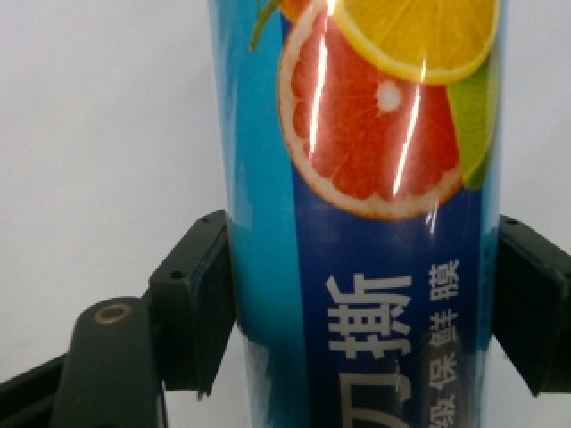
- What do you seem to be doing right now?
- Gripping a blue packaged cylinder
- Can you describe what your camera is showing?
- A shiny blue cylindrical package with citrus fruit pictures and Chinese writing sits between two dark gripper jaws against a pale background.
- what depth is point (25, 134) at
(Unit: meters) Roughly is fine. Tell me briefly.
- About 0.19 m.
- how much further is point (18, 36) than point (448, 106) from the cam
(Unit: meters) Roughly is fine. Answer in a sentence.
- Point (18, 36) sits 0.13 m further back.
- Which sits in front relative to the camera, point (9, 327) or point (513, 282)? Answer in a sentence.
- Point (513, 282) is closer to the camera.
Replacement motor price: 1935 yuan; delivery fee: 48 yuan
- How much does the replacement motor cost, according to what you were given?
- 1935 yuan
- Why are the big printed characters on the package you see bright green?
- They aren't green; the big printed characters are white or silvery.
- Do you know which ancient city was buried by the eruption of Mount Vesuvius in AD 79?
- Pompeii
